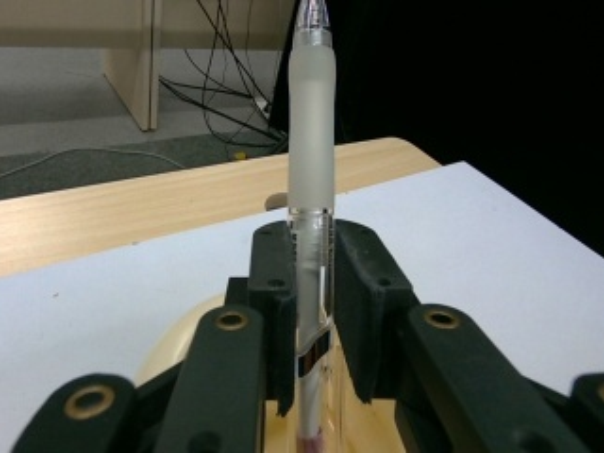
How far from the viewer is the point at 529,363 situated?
0.289 meters

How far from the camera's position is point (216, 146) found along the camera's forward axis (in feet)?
5.497

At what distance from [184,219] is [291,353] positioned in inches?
10.94

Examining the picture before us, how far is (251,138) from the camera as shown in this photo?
5.814 feet

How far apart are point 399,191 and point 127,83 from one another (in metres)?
1.542

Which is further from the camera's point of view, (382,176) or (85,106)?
(85,106)

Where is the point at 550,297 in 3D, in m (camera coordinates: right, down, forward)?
(0.205, 0.059, 0.350)

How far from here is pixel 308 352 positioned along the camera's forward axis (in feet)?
0.288

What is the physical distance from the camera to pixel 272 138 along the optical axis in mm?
1779

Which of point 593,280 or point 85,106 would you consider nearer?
point 593,280

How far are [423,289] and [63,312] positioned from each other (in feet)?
0.809

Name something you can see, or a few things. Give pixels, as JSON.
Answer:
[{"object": "clear pen", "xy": [312, 178]}]

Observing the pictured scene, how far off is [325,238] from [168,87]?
6.714ft

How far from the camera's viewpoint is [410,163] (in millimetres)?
509

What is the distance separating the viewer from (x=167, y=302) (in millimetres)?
247

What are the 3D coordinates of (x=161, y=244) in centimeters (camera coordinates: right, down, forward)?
(-9.9, 1.3, 28.2)

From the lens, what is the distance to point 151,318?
0.237 m

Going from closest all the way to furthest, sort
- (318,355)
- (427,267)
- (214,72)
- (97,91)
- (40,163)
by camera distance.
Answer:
1. (318,355)
2. (427,267)
3. (40,163)
4. (97,91)
5. (214,72)
